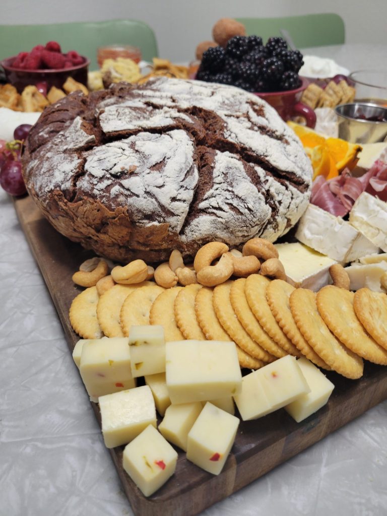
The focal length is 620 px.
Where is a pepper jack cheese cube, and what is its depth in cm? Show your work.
Location: (201, 370)
Endpoints: (166, 371), (240, 369)
Span in the image = √((240 − 166)² + (371 − 369)²) = 74 px
Physical span ≈ 3.3 cm
Depth = focal length × physical span ÷ span in the image = 620 × 3.3 ÷ 74 = 27.6 cm
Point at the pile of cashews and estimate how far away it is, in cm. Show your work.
Location: (200, 271)
Endpoints: (72, 277), (338, 264)
Span in the image = √((338 − 72)² + (277 − 264)²) = 266 px
Physical span ≈ 14.9 cm
Depth = focal length × physical span ÷ span in the image = 620 × 14.9 ÷ 266 = 34.7 cm
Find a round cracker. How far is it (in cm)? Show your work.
Location: (323, 335)
Endpoints: (291, 294), (355, 378)
Span in the image = √((355 − 291)² + (378 − 294)²) = 106 px
Physical span ≈ 5.2 cm
Depth = focal length × physical span ÷ span in the image = 620 × 5.2 ÷ 106 = 30.4 cm
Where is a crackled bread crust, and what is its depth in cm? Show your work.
Location: (165, 169)
Endpoints: (24, 167), (312, 173)
Span in the image = √((312 − 24)² + (173 − 167)²) = 288 px
Physical span ≈ 16.8 cm
Depth = focal length × physical span ÷ span in the image = 620 × 16.8 ÷ 288 = 36.2 cm
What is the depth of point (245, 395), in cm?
28.7
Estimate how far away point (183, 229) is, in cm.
35.5
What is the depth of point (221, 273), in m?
0.330
